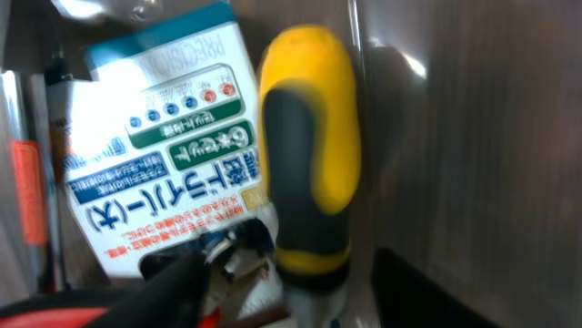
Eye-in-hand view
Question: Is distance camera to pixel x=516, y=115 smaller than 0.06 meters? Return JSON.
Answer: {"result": false}

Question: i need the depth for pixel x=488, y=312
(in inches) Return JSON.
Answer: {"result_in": 6.4}

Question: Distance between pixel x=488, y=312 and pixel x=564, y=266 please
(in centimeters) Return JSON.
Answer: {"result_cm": 4.9}

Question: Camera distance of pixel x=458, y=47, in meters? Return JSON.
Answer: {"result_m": 0.129}

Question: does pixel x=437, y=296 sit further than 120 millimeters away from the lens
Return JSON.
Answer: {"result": false}

